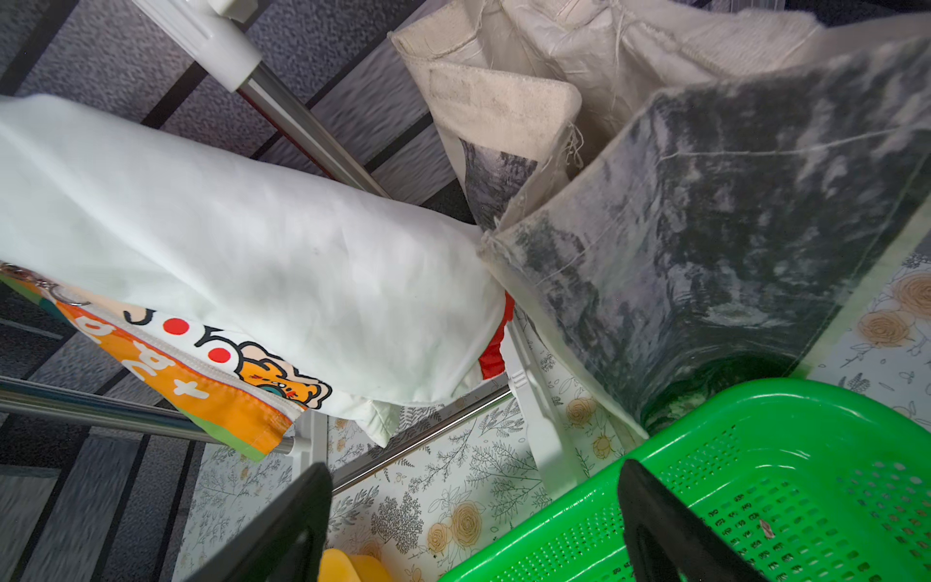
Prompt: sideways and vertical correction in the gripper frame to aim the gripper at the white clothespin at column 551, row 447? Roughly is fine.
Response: Move the gripper 78 millimetres right and 183 millimetres down.

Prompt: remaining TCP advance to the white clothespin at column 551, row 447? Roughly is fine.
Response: 163 millimetres in the pointing direction.

